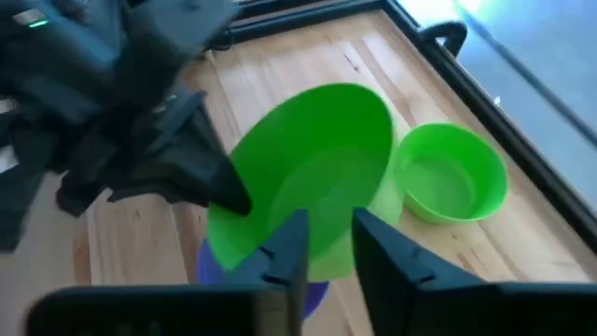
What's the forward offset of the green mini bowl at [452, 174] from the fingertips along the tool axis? 243 mm.
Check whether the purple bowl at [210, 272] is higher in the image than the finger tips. No.
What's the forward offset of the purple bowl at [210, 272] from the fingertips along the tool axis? 118 mm.
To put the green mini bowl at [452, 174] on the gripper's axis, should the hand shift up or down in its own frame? Down.
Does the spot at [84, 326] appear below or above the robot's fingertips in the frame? Below.
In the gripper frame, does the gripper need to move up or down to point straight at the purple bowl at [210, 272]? Down.
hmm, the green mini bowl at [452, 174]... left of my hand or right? Right.
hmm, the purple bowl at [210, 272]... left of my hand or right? Left.
